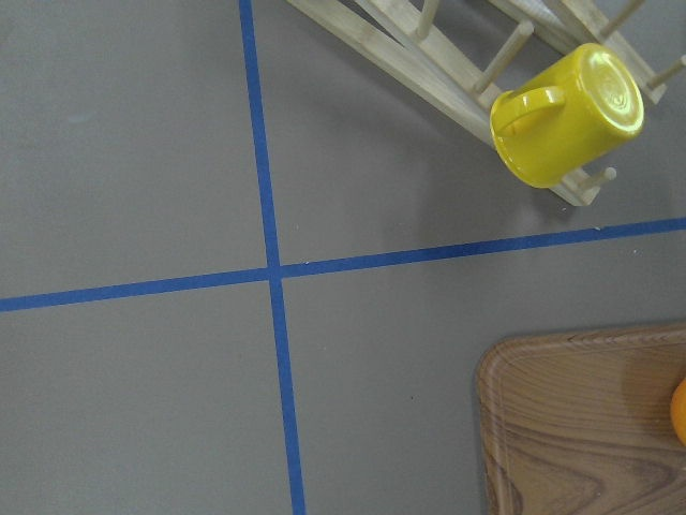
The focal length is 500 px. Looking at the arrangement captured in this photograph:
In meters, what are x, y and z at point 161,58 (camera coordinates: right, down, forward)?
(-0.147, -0.162, 0.401)

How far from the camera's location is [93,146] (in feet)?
1.295

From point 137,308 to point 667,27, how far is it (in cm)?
49.8

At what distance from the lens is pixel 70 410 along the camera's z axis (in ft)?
1.251

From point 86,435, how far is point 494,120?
374 mm

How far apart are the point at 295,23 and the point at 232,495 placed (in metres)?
0.379

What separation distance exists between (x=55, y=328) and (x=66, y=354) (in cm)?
2.2

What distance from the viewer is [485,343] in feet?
1.303

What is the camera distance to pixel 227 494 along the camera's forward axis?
382 millimetres

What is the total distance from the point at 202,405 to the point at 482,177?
0.287 metres

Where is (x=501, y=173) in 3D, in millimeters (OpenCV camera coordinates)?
(129, -71, 408)

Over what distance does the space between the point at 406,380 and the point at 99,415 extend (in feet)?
0.785

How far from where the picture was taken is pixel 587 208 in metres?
0.409

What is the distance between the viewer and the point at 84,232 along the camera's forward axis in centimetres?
39.0

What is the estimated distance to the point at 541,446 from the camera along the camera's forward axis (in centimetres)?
38.5

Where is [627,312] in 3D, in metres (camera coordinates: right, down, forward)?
(0.231, 0.043, 0.404)

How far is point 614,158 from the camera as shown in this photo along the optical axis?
1.355ft

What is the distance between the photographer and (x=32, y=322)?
1.260 feet
